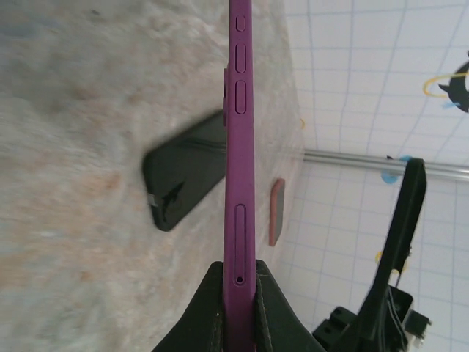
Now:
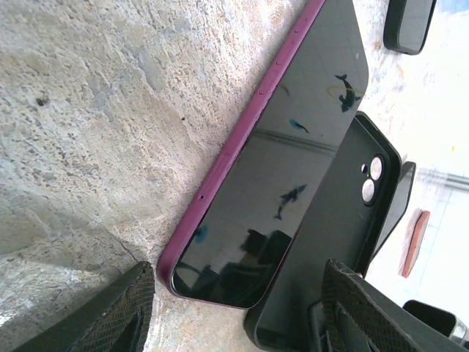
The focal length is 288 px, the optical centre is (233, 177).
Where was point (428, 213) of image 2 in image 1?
[282, 180]
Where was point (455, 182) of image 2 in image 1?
[312, 156]
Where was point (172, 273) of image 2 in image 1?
moved
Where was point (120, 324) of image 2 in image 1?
on the gripper
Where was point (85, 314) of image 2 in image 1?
on the gripper
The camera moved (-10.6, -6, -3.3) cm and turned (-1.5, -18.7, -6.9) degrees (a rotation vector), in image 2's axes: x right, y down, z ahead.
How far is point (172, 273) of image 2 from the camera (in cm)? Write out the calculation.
Match in image 1: it moved, so can't triangulate
Depth ~ 9.6 cm
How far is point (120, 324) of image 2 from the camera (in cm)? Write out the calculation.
Match in image 1: it moves with the camera, so can't triangulate
Depth ~ 7.1 cm
